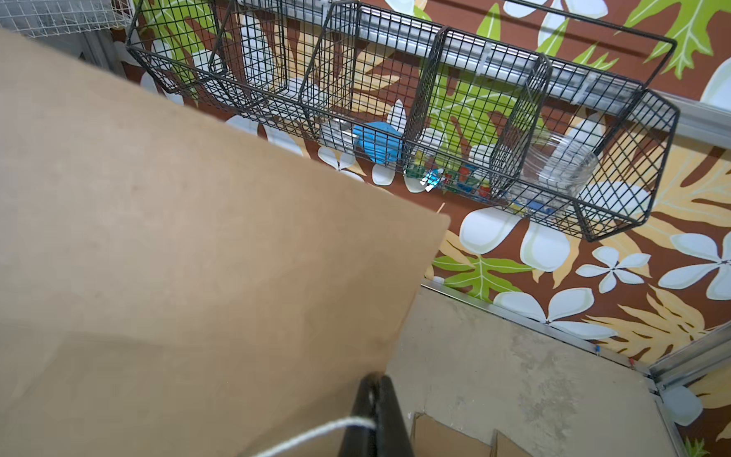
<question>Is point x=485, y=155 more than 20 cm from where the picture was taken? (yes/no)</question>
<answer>yes</answer>
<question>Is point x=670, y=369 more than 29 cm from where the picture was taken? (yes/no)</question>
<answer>yes</answer>
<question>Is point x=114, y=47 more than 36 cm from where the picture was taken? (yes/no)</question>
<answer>yes</answer>
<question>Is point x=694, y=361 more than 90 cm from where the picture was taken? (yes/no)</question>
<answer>no</answer>
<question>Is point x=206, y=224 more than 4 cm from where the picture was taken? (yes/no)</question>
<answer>yes</answer>
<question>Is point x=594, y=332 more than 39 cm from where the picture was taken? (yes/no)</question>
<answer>yes</answer>
